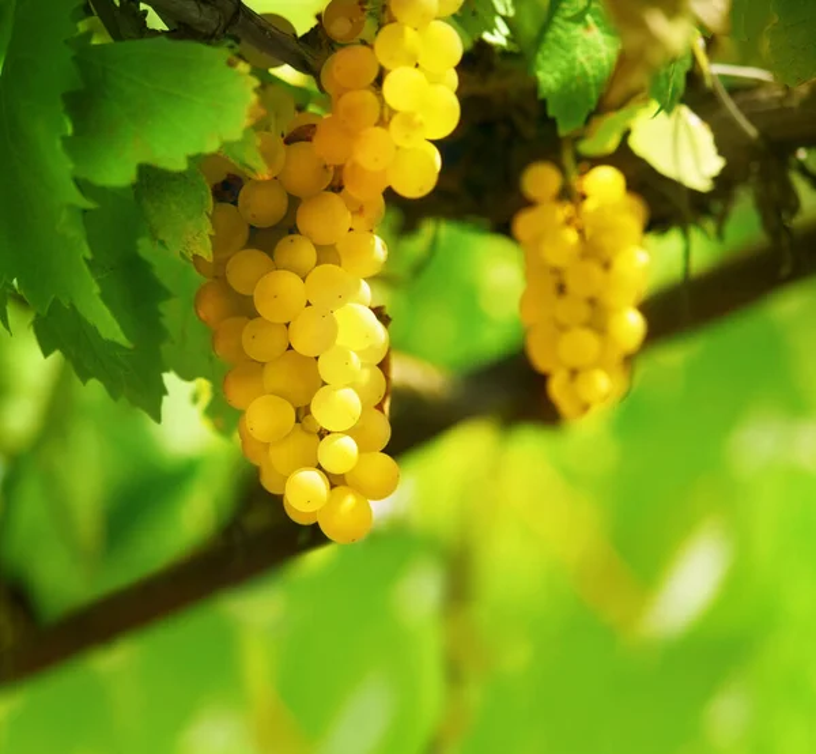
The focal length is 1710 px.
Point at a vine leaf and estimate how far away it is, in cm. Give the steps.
Location: (153, 106)
Edges: (74, 128), (255, 79)
Size in the image = √((255 - 74)² + (128 - 79)²) = 188 px
Physical size ≈ 5.3 cm
Distance from the camera = focal length · physical size / size in the image = 1710 · 5.3 / 188 = 48.2 cm
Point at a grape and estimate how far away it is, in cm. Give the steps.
Location: (293, 377)
Edges: (263, 368), (318, 387)
Size in the image = √((318 - 263)² + (387 - 368)²) = 58 px
Physical size ≈ 1.8 cm
Distance from the camera = focal length · physical size / size in the image = 1710 · 1.8 / 58 = 53.1 cm
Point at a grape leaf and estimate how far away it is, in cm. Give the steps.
Location: (121, 301)
Edges: (110, 189), (119, 396)
Size in the image = √((119 - 110)² + (396 - 189)²) = 207 px
Physical size ≈ 6.8 cm
Distance from the camera = focal length · physical size / size in the image = 1710 · 6.8 / 207 = 56.2 cm
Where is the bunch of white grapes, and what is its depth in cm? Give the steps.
Location: (299, 327)
Edges: (267, 90), (336, 539)
Size in the image = √((336 - 267)² + (539 - 90)²) = 454 px
Physical size ≈ 13.6 cm
Distance from the camera = focal length · physical size / size in the image = 1710 · 13.6 / 454 = 51.2 cm
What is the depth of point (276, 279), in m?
0.504
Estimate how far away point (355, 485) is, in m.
0.510
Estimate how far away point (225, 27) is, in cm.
50.5
